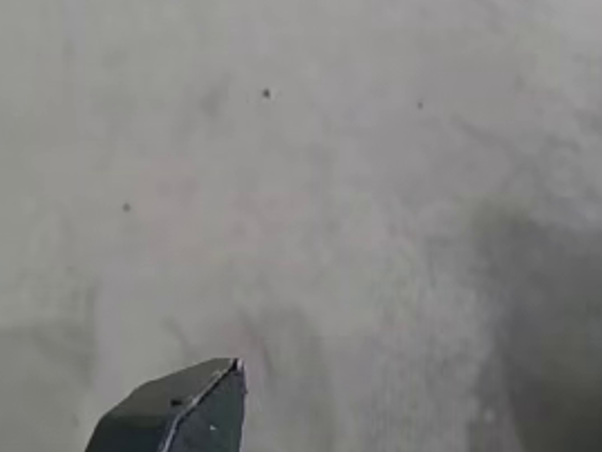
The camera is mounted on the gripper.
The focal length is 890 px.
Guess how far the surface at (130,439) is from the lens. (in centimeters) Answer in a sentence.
Relative to the camera, the surface at (130,439) sits at a depth of 9.1 cm.
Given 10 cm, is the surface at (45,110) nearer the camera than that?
Nope.
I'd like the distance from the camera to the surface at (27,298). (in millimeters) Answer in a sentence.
Along the camera's viewing axis, the surface at (27,298) is 138 mm out.
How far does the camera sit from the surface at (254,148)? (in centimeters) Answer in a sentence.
In camera coordinates, the surface at (254,148) has a depth of 18.1 cm.
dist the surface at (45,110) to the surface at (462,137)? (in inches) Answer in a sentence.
The real-world distance between the surface at (45,110) and the surface at (462,137) is approximately 3.8 in.
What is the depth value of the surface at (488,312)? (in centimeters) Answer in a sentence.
The surface at (488,312) appears at a camera distance of 17.6 cm.
